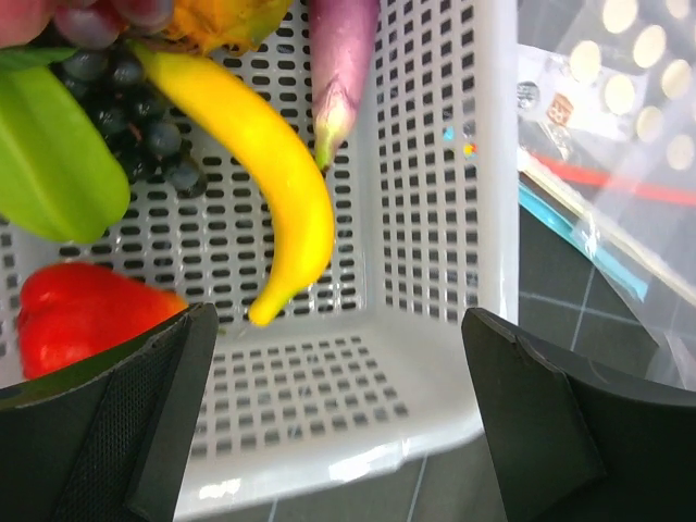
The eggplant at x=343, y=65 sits 23.1 cm from the camera.
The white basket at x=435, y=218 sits 22.7 cm from the camera.
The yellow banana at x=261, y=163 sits 22.2 cm from the camera.
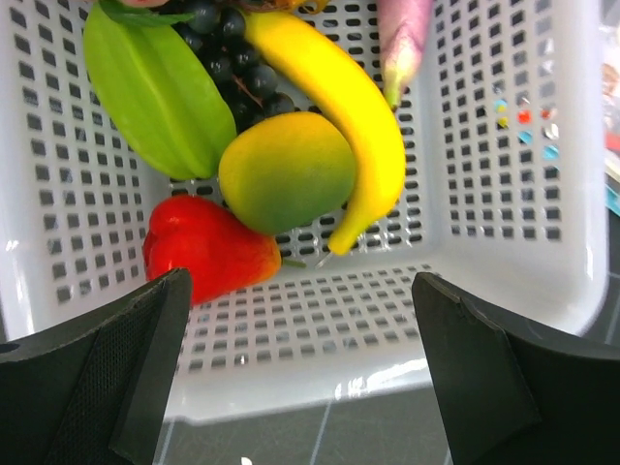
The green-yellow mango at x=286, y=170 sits 18.5 cm from the camera.
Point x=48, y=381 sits 6.7 cm from the camera.
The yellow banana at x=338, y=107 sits 22.3 cm from the camera.
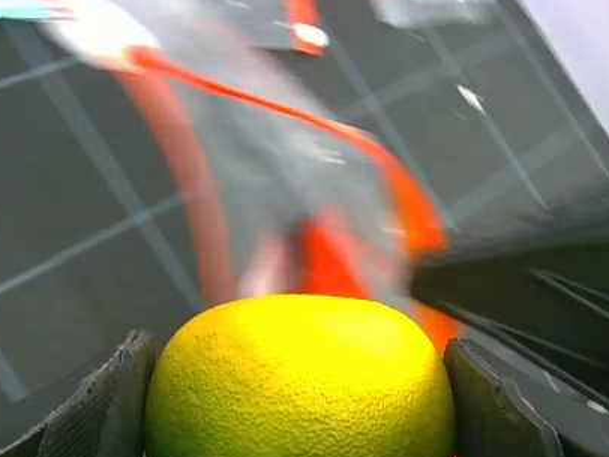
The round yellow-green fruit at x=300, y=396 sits 10.9 cm from the camera.
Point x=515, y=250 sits 15.3 cm from the camera.
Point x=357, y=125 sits 45.5 cm from the camera.
